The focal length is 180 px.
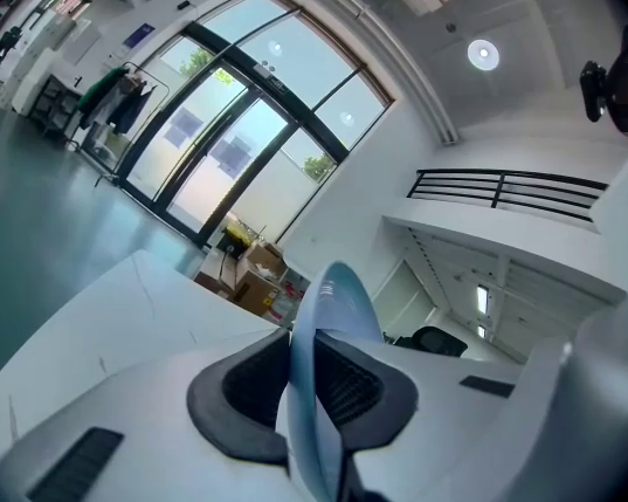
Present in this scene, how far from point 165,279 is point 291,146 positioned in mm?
2676

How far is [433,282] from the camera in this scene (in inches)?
171.08

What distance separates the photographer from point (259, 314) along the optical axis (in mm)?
1869

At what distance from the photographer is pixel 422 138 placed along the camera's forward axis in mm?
3003

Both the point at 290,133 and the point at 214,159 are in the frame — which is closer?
the point at 214,159

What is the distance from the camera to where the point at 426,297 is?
4.635 m

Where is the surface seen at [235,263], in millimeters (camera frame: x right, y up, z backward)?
(-999, -173, -2126)

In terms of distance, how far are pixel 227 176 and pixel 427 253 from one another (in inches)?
163.46

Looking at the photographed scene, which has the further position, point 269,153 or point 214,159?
point 269,153

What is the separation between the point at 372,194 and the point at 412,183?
1054mm

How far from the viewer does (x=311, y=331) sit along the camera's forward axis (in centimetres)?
9.7

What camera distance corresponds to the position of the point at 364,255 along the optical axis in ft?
10.340

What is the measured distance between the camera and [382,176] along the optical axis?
2.861 m

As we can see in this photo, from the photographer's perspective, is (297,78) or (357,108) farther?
(357,108)

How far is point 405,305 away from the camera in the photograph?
4.318 m

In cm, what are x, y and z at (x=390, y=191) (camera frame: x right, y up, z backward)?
(138.7, 106.2, -299.1)

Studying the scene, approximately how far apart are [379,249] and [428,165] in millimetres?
2121
